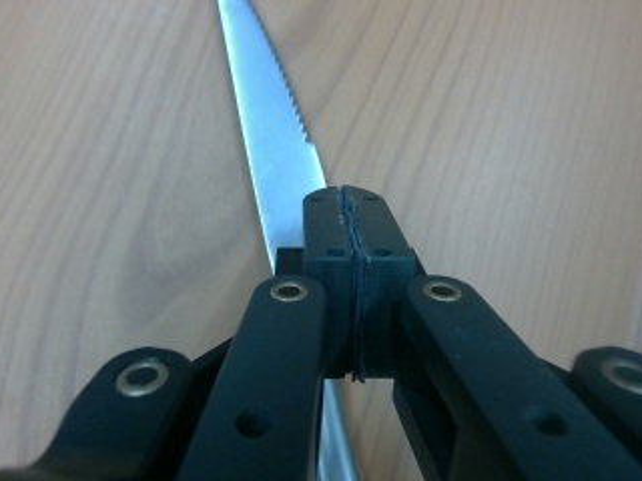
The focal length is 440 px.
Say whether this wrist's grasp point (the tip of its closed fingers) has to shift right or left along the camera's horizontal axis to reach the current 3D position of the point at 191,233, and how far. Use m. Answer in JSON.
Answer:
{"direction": "left", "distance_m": 0.045}

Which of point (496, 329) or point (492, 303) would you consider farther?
point (492, 303)

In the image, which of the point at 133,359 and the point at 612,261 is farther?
the point at 612,261

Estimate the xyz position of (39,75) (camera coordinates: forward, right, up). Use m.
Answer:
(0.134, -0.089, 0.052)

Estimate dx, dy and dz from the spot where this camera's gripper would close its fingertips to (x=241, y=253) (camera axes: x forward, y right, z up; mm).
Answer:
(16, -30, -2)

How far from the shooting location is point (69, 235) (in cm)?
12.6

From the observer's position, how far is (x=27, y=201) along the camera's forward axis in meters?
0.128

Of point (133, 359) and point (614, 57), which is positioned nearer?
point (133, 359)

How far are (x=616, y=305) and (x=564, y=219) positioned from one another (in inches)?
1.15

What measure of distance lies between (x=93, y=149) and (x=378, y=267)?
10.4 cm

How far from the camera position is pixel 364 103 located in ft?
0.451

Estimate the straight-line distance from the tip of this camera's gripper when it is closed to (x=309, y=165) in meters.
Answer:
0.031

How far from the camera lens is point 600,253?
133 millimetres

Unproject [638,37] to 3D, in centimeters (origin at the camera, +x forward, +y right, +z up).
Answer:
(14.5, 10.4, 6.7)

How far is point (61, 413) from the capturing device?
0.390 ft

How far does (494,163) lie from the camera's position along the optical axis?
0.447 feet

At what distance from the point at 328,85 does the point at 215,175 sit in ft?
0.150

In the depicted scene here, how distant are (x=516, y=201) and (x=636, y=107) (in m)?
0.052

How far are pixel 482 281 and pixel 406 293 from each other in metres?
0.069

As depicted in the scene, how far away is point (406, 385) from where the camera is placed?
75 mm

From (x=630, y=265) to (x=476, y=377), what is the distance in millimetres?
109

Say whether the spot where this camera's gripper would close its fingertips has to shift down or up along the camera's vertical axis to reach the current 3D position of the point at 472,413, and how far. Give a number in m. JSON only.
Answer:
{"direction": "down", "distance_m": 0.018}

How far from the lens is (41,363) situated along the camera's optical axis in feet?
0.395

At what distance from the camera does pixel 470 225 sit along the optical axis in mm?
133

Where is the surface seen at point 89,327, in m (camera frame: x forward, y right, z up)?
(0.123, -0.067, -0.025)
